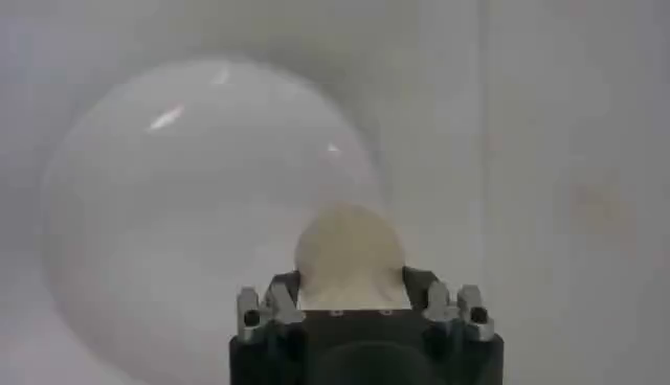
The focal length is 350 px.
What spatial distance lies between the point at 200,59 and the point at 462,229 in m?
0.363

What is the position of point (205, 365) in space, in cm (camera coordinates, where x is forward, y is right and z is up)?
(33.9, -13.1, -16.3)

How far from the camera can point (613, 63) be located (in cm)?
32.1

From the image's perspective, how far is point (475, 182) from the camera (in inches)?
17.60

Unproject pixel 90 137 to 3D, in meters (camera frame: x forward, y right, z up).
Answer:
(0.294, -0.213, 0.053)

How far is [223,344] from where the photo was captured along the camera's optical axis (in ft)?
1.132

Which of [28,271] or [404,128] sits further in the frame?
[404,128]

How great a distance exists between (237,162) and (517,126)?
31.9 centimetres

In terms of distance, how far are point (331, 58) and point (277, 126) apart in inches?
4.17

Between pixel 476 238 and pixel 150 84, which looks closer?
pixel 150 84

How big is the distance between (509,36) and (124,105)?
16.61 inches

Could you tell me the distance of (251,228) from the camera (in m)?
0.355

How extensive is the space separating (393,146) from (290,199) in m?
0.143

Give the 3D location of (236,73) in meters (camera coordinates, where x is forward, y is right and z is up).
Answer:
(0.340, -0.101, 0.123)

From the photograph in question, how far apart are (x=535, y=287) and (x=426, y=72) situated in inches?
10.91

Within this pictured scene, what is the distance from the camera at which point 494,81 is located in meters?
0.426

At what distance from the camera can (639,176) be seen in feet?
1.005

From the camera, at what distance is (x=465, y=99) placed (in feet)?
1.405

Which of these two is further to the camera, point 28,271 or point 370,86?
point 370,86

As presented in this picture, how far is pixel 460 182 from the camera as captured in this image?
0.447 metres

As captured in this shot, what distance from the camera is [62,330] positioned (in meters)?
0.297
